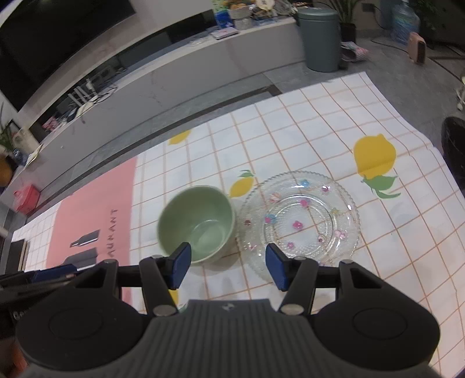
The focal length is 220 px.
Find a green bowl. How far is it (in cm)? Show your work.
Position in the image: (198, 223)
Opposite edges: (161, 248), (229, 201)
Apparent span = √((229 − 161)² + (248 − 201)²) = 83 px
True span ≈ 9.8 cm
Depth = focal length × true span / apparent span = 220 × 9.8 / 83 = 26.0 cm
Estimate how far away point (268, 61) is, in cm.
121.5
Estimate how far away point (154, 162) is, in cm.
41.5
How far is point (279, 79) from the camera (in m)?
1.183
